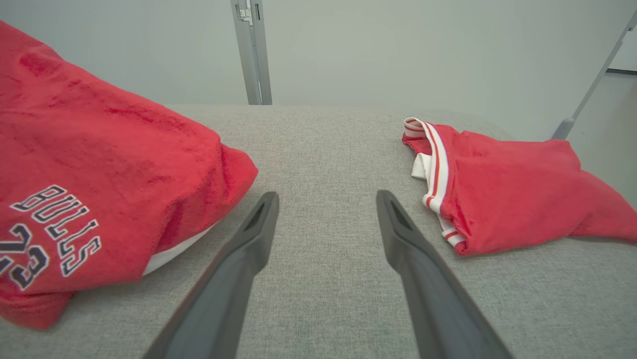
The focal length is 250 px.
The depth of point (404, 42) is 60.5 centimetres.
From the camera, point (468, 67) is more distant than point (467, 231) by 44.8 centimetres.
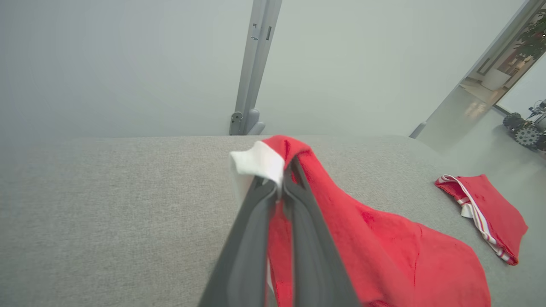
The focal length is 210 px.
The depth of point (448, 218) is 35.3 centimetres.
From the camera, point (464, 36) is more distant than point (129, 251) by 48.9 centimetres.
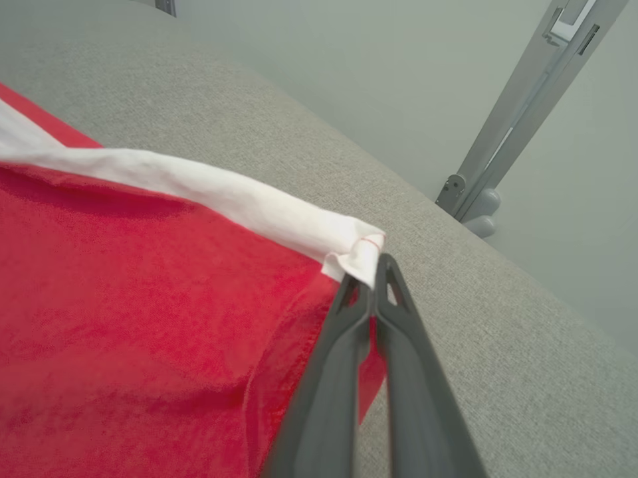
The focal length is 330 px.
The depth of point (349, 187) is 27.4 centimetres.
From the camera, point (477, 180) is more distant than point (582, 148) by 13.2 centimetres.
